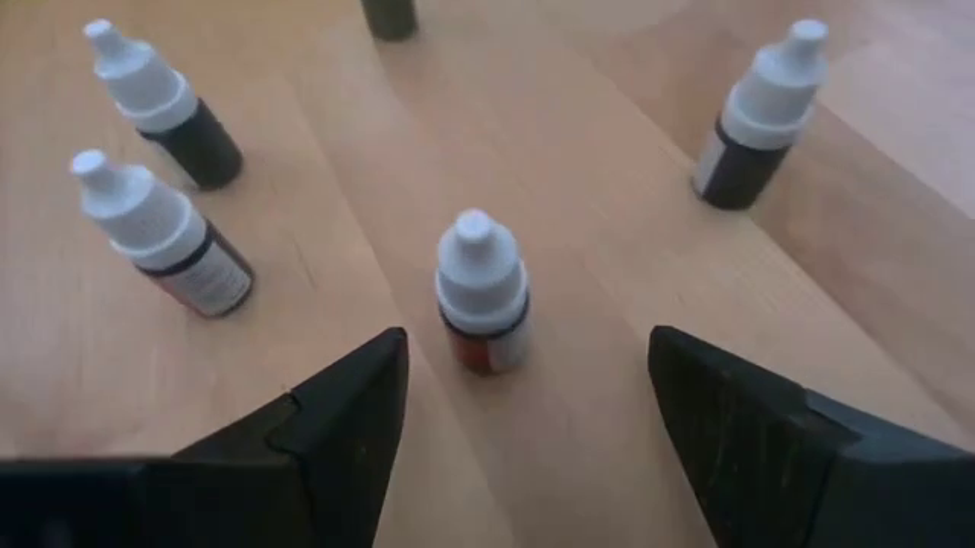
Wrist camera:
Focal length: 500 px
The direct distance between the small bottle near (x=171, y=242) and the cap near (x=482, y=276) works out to 6.9cm.
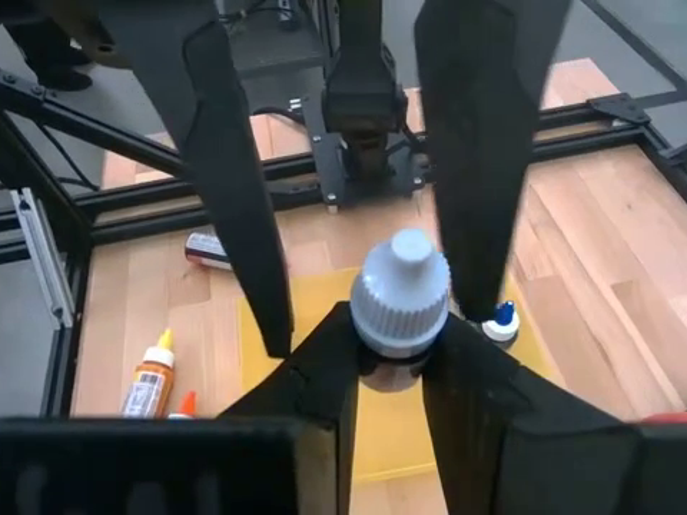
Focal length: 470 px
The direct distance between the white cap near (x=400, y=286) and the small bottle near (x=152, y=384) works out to 41.2cm.
